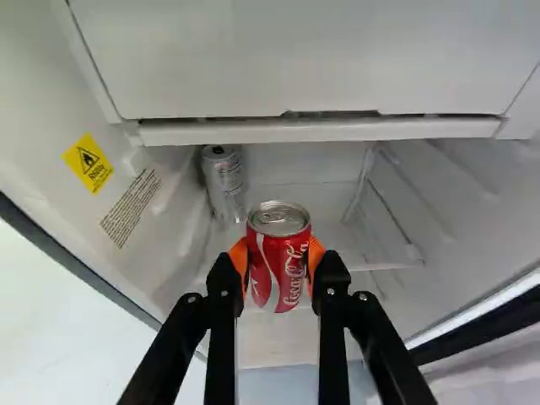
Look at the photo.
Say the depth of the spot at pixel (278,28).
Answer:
121 mm
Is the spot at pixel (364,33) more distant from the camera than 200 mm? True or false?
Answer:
false
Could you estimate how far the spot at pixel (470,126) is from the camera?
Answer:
185 mm
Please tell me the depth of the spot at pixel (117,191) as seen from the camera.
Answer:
160 mm
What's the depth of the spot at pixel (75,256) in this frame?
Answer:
142 mm
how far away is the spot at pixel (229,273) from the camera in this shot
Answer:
138 mm
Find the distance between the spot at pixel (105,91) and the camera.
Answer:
136 mm
